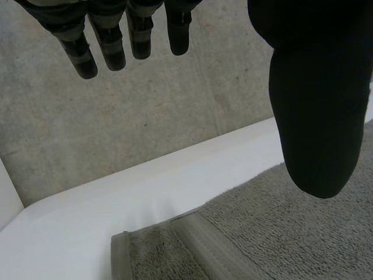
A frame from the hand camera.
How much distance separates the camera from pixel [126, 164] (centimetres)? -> Its depth is about 64.2 cm.
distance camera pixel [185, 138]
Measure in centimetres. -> Roughly 67.9 cm.
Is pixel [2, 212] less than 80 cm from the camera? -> yes
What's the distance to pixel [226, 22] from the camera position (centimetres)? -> It's about 66.8 cm away.
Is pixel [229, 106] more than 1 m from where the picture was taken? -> no
